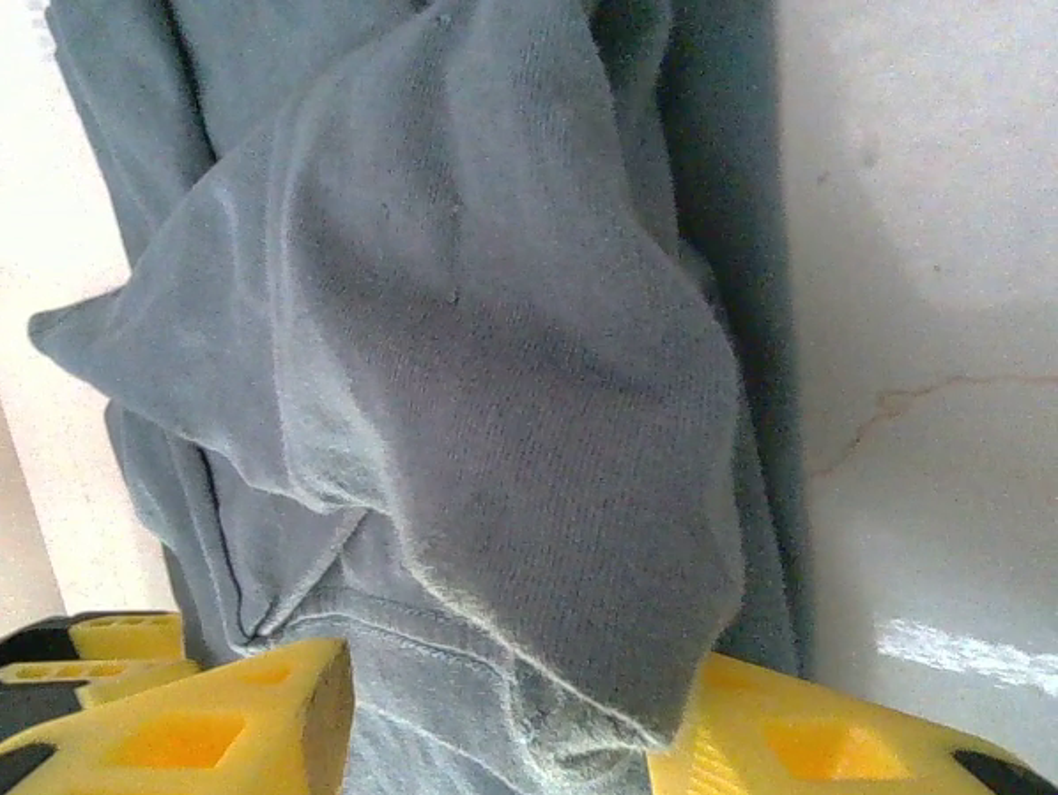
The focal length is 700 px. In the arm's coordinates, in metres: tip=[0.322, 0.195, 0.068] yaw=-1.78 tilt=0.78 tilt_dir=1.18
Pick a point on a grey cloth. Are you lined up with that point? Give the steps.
Grey cloth: pixel (411, 353)
Where the gripper would land if lowered vertically: (700, 534)
Error right in the picture ≈ -0.013 m
Error up in the picture ≈ 0.042 m
Picture right, in the arm's axes = (cos(yaw), sin(yaw)) = (cos(-1.78), sin(-1.78)) = (-0.208, -0.978)
Picture up, in the arm's axes = (-sin(yaw), cos(yaw)) = (0.978, -0.208)
Move = error right × picture right + error up × picture up = -0.013 × (-0.208, -0.978) + 0.042 × (0.978, -0.208) = (0.044, 0.004) m
Target = tip + move = (0.322, 0.195) + (0.044, 0.004) = (0.366, 0.199) m
Distance to move = √(0.044² + 0.004²) = 0.044 m
Lined up (within 0.02 m)? 0.044 ≥ 0.02, so no
